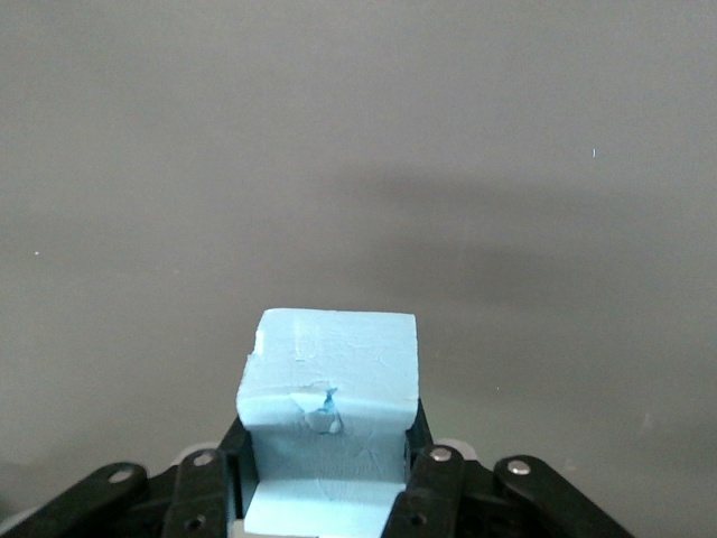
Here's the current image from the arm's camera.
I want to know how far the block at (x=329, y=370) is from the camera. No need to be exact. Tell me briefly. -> The distance from the camera to the block at (x=329, y=370) is 135 millimeters.
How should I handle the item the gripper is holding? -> Hold it gently, since its surface is already dented and could get damaged further.
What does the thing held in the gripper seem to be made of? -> It looks like it's made of foam.
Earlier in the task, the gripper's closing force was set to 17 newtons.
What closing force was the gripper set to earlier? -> It was set to 17 newtons.
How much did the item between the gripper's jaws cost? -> Can't tell from the photo.
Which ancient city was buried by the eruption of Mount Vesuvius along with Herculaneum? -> Pompeii
